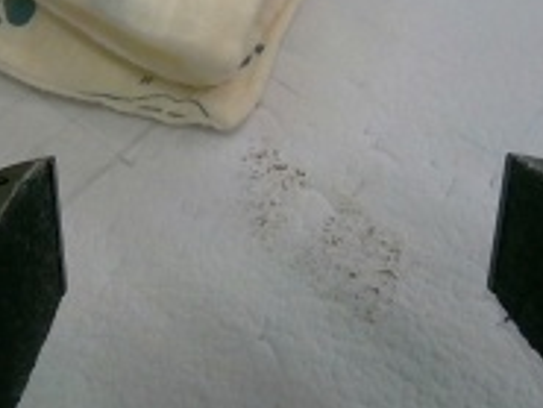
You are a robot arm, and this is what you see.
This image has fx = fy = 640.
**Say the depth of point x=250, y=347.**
around 13.4 cm

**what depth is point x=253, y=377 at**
around 13.1 cm

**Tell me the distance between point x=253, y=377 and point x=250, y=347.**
around 0.6 cm

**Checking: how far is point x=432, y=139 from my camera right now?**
around 15.9 cm

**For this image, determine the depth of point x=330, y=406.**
around 12.7 cm

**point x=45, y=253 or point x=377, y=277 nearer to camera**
point x=45, y=253

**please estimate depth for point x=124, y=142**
around 16.6 cm

